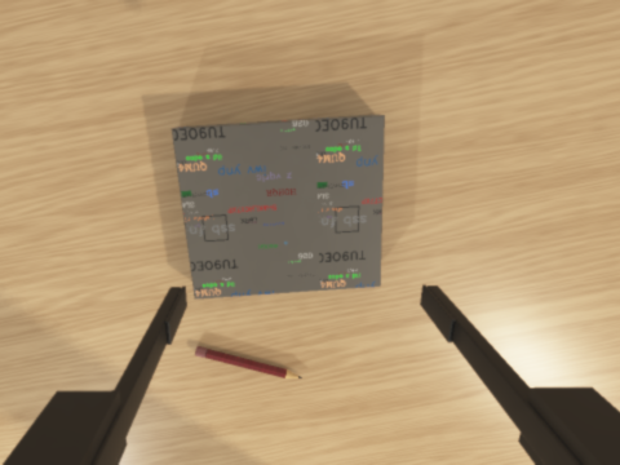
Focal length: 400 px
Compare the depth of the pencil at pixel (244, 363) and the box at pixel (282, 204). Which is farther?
The pencil.
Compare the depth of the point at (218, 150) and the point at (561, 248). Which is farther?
The point at (561, 248).
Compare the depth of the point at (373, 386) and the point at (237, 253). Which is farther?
The point at (373, 386).
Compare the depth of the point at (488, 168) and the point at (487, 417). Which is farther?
The point at (487, 417).
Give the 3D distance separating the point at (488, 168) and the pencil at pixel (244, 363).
The distance is about 23.8 cm.
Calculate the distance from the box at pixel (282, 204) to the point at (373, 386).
Best guess: 18.8 cm.
